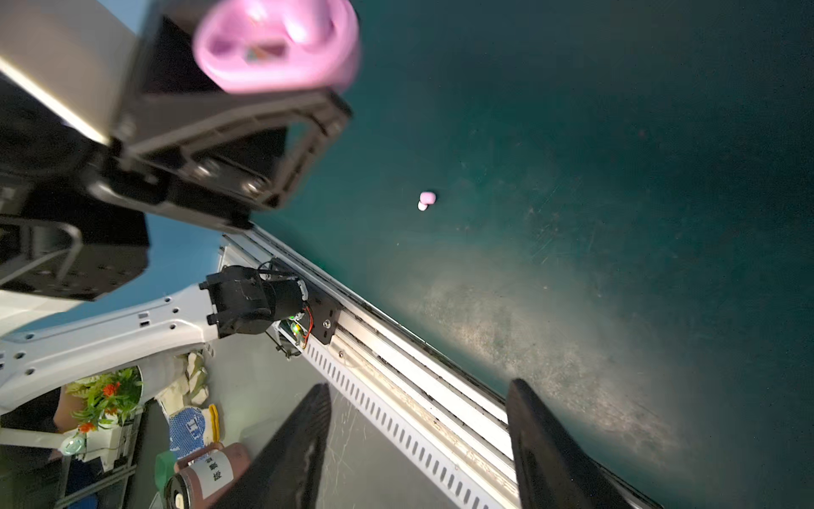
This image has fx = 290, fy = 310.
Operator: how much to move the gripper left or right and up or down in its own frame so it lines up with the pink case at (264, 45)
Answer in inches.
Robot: To center the pink case at (264, 45) on the tool axis, the gripper moves 1.8 inches to the left and 3.8 inches up.
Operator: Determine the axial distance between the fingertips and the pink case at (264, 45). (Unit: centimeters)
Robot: Still 4.8 centimeters.
